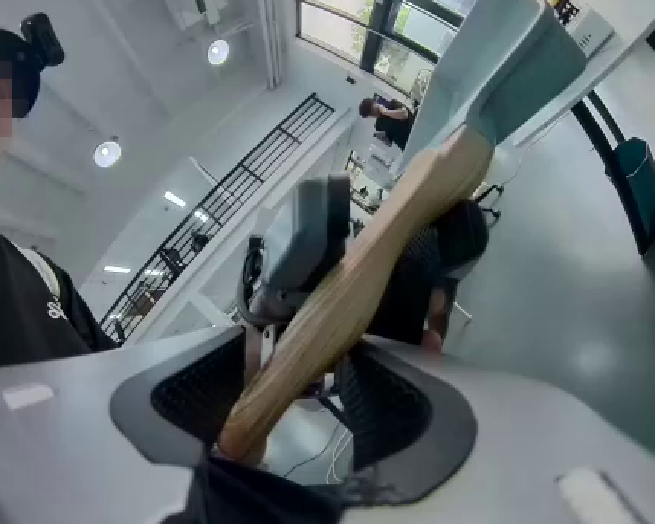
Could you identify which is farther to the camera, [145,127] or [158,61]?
[145,127]

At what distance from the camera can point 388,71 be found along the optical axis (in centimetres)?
365.5

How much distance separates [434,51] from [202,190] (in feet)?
21.825

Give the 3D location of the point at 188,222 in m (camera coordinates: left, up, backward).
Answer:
(3.448, 0.900, -5.020)

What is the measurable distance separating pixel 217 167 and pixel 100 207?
356.8cm

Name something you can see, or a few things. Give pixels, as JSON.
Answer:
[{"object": "pan", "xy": [513, 61]}, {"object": "handle", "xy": [367, 277]}]

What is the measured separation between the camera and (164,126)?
4.351 meters

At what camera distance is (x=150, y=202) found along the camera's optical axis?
5.273 metres

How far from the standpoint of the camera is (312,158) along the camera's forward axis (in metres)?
4.859

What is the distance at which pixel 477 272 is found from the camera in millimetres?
1660

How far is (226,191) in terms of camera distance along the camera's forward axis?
15.949 ft

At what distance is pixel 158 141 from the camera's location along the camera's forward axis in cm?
449.5

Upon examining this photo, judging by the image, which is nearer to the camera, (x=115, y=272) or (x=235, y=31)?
(x=235, y=31)

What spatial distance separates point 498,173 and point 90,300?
10543 millimetres

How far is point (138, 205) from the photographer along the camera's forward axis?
509.2cm

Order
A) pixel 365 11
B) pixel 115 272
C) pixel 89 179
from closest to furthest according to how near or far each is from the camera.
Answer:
pixel 365 11 < pixel 89 179 < pixel 115 272

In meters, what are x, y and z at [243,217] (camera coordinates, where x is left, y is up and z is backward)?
(1.730, 0.889, -4.470)

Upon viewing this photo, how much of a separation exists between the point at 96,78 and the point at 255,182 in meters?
4.138
